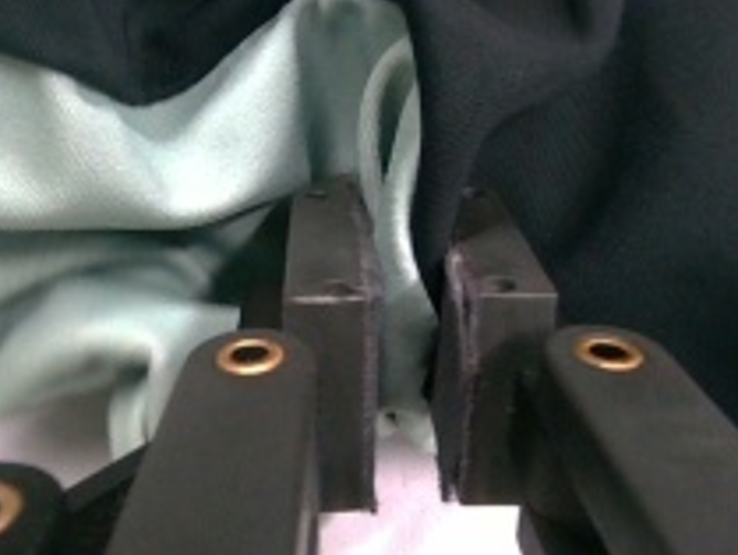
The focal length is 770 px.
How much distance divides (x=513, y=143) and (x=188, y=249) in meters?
0.055

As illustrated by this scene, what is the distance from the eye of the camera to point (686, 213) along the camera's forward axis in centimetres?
12.9

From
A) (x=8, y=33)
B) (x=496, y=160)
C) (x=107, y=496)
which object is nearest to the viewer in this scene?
(x=107, y=496)

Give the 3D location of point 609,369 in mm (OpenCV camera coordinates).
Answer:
(24, 9, 79)

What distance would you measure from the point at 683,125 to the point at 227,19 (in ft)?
0.247

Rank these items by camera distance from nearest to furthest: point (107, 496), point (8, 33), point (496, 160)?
point (107, 496) → point (8, 33) → point (496, 160)

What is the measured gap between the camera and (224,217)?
105mm

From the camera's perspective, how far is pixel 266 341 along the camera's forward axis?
0.266 ft

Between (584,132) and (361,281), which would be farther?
(584,132)

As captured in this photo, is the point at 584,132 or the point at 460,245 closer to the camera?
the point at 460,245

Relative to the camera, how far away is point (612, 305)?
13.5 centimetres

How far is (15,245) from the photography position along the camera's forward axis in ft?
0.335

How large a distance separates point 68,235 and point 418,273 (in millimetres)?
48

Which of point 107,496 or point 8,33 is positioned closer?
point 107,496

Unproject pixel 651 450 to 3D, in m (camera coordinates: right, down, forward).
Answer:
(0.025, 0.015, 0.068)

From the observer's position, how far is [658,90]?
12.8 cm

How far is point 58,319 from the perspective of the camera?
0.338ft

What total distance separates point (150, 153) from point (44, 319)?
2.7 centimetres

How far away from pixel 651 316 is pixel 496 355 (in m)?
0.057

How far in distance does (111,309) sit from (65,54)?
34mm

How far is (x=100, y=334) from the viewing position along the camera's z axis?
0.102 m

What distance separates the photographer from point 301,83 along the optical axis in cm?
10.7

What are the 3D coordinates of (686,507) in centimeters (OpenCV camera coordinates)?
(2.5, 1.8, 6.1)
